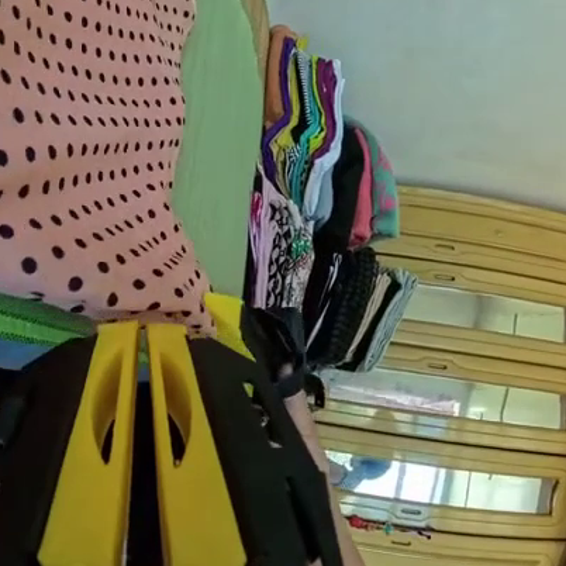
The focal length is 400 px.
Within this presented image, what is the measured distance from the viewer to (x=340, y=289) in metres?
1.84

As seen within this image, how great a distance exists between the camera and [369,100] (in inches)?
74.13

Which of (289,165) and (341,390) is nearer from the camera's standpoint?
(289,165)

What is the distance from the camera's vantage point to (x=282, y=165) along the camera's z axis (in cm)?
144.9

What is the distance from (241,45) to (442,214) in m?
1.81

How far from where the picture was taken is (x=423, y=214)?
7.987ft

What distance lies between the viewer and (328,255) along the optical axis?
1.89 meters

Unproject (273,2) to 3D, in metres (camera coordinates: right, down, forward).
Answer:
(0.047, -1.070, 1.369)

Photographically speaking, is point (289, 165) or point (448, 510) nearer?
point (289, 165)

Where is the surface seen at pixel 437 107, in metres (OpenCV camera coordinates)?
(0.790, -0.842, 1.863)

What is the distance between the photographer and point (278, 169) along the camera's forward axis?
1.47 meters

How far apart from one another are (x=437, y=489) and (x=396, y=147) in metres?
1.87

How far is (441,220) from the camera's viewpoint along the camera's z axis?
242.2cm

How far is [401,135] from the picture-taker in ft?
6.91

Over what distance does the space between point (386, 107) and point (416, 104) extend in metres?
0.15

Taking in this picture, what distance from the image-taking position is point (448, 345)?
7.443ft

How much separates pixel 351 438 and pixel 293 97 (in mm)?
1707

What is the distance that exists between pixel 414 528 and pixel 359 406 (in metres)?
0.78

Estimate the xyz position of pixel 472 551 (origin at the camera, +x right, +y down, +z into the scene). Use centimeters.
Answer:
(123.2, 143.6, 193.3)

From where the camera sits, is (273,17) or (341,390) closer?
(273,17)

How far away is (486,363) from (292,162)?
1.65m
